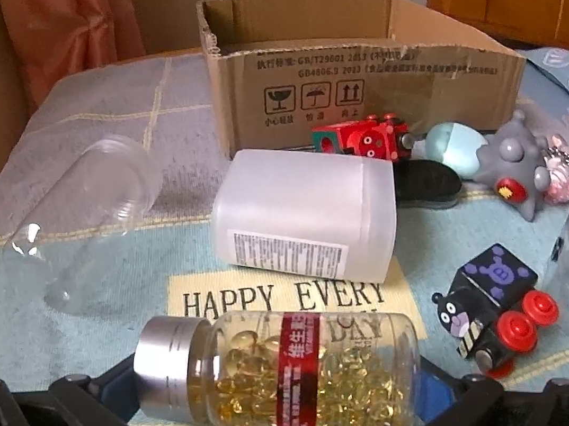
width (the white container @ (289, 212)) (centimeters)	8.2
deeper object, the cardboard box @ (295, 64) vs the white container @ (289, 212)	cardboard box
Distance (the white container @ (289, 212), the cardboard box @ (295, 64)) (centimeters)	11.0
